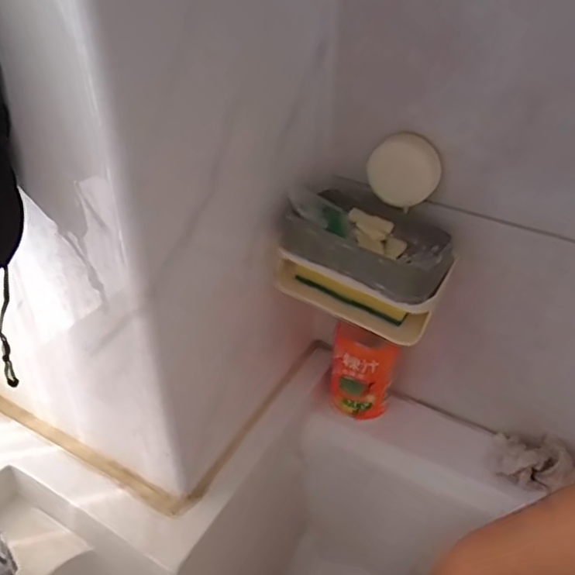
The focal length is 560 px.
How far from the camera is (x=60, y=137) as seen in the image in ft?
1.070

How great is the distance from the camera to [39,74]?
0.993ft

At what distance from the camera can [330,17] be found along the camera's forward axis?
1.400 feet

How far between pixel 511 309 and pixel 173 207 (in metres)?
0.293

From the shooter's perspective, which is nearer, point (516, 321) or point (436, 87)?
point (436, 87)

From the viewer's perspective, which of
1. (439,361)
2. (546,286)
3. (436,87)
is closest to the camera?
(436,87)

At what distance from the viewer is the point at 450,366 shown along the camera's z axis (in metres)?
0.530

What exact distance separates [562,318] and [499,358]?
7.1cm

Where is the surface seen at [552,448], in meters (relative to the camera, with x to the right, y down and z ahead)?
(0.242, 0.147, 0.513)

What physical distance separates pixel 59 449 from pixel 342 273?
299mm

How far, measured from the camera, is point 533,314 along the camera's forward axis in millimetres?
460

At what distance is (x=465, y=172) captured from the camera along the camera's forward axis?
43.0 cm

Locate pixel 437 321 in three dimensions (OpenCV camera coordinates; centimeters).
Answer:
(13.6, 3.1, 50.8)

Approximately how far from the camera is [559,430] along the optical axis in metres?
0.506

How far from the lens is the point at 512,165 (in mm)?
407

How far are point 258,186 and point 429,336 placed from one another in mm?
211

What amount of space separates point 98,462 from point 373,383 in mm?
259

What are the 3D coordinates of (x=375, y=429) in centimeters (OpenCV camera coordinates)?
(8.6, 13.9, 54.9)

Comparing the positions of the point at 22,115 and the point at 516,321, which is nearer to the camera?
the point at 22,115

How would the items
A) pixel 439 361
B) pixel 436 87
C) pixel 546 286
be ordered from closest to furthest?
pixel 436 87 < pixel 546 286 < pixel 439 361

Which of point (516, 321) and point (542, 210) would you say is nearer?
point (542, 210)

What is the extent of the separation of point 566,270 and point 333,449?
0.269m

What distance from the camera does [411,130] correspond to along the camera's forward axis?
43.3cm
